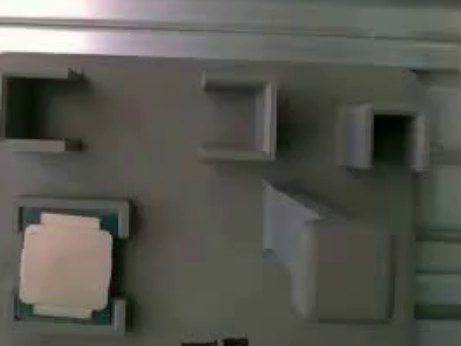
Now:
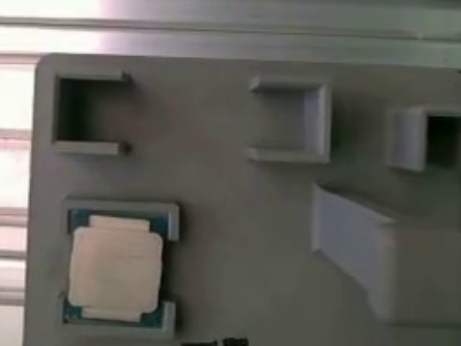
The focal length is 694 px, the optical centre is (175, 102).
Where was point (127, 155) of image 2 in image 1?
[79, 153]
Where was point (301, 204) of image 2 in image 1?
[253, 202]
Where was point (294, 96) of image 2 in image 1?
[246, 94]
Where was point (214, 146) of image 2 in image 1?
[167, 145]
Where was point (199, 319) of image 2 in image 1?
[150, 316]
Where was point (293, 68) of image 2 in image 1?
[246, 67]
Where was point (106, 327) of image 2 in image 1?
[58, 324]
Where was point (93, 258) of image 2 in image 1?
[43, 255]
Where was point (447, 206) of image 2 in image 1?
[400, 204]
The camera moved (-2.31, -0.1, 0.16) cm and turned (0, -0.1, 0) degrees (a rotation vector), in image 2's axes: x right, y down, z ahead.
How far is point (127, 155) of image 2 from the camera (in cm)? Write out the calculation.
In image 1: (79, 153)
Lens distortion: small
Corrected for the turn = (79, 153) rotated by (0, 0.1, 0) degrees = (80, 153)
Parallax in x = 80 - 127 = -47 px
Pixels from centre = 80 - 175 = -95 px
Depth = (focal length * move right - pixels from centre * move ahead) / parallax = (694 * (-2.31) - (-95) * 0.16) / (-47) = (-1603.14 - (-15.2)) / (-47) = -1587.94 / (-47) = 33.8 cm
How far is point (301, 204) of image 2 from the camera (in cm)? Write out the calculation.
In image 1: (253, 202)
Lens distortion: small
Corrected for the turn = (253, 202) rotated by (0, 0.1, 0) degrees = (254, 202)
Parallax in x = 254 - 301 = -47 px
Pixels from centre = 254 - 175 = 79 px
Depth = (focal length * move right - pixels from centre * move ahead) / parallax = (694 * (-2.31) - 79 * 0.16) / (-47) = (-1603.14 - 12.64) / (-47) = -1615.78 / (-47) = 34.4 cm
